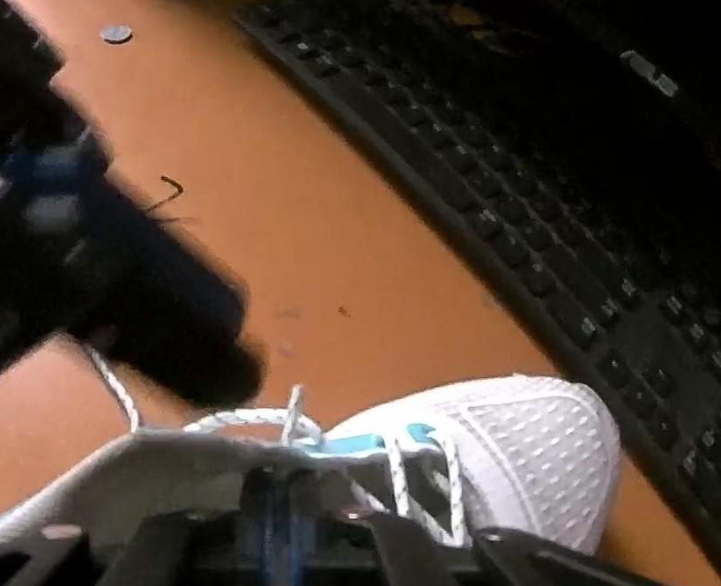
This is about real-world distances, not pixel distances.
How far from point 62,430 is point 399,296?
16.1 centimetres

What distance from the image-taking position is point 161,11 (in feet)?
1.29

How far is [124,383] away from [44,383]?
0.03m

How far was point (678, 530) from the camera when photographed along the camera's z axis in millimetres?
272

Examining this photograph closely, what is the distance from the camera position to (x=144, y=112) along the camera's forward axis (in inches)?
13.18

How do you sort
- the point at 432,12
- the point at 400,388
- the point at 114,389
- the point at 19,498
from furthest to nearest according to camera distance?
1. the point at 432,12
2. the point at 400,388
3. the point at 114,389
4. the point at 19,498

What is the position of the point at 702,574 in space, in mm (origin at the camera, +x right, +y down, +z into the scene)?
(167, 129, 263)

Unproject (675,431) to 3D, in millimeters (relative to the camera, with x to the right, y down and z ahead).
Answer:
(150, 62, 282)

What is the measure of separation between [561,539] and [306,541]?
124mm

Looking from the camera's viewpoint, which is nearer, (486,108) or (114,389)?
(114,389)

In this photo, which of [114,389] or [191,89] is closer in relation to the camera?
[114,389]

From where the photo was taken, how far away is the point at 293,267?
300 mm

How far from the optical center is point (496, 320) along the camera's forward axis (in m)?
0.31

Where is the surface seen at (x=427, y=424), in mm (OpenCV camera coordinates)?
(20, 38, 192)

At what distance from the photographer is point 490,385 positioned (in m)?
0.23

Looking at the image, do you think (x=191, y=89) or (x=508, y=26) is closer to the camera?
(x=191, y=89)

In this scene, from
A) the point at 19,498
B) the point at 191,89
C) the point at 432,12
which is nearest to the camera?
the point at 19,498

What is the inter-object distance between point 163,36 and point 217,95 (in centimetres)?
6.8

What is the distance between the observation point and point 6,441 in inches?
8.60

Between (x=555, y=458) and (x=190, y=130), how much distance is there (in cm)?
24.4

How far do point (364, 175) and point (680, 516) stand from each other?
23.5 centimetres

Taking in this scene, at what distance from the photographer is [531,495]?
19.4 centimetres

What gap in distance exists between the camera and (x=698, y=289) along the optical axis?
0.33 m
